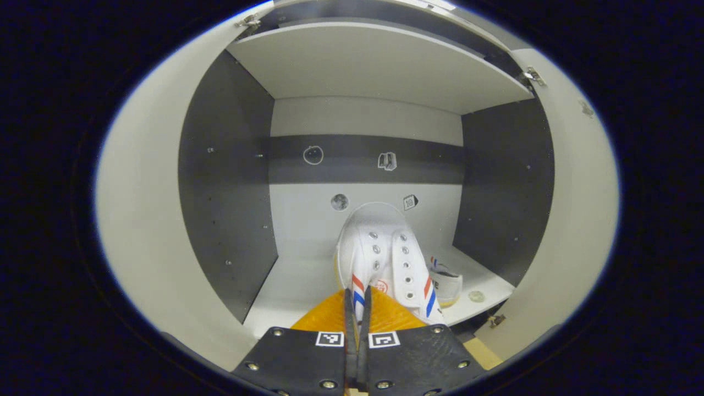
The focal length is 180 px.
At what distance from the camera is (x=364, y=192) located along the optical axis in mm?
326

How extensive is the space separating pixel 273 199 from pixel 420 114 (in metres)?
0.35

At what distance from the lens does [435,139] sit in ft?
1.02

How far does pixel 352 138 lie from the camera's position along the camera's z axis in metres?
0.30

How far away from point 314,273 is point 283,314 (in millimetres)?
116

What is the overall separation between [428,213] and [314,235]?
242 mm

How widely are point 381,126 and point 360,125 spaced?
0.134 ft

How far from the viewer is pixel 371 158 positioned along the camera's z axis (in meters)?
0.31

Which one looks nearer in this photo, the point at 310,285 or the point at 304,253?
the point at 310,285

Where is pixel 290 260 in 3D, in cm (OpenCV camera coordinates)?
(-12.7, 14.1, 32.8)

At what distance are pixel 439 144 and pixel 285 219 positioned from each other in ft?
1.18

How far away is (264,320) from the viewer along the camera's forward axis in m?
0.17

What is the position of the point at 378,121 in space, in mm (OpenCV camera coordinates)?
(50, -170, 301)

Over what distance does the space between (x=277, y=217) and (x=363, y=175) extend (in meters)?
0.19

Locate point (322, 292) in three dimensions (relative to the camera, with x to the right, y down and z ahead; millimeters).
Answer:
(-49, 172, 250)

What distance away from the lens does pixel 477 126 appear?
0.30 metres

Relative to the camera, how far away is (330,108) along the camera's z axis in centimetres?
29.0

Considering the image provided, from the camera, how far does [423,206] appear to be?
34.2 cm

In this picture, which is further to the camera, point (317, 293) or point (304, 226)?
point (304, 226)

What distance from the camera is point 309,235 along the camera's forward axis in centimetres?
34.2

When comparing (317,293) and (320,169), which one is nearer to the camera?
(317,293)
